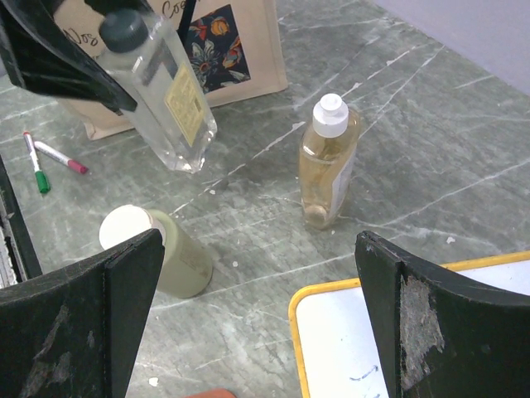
**Question:** Align with the bottle near (328, 145): left or right?
**Answer:** right

**Question:** Could you tell me how far to the left or right the black cap near (124, 32) is from the fingers? Give it in centimetres.
**Answer:** left by 10.8

**Question:** Depth estimate for the bottle near (328, 145), please. Give it in centimetres.
**Answer:** 29.1

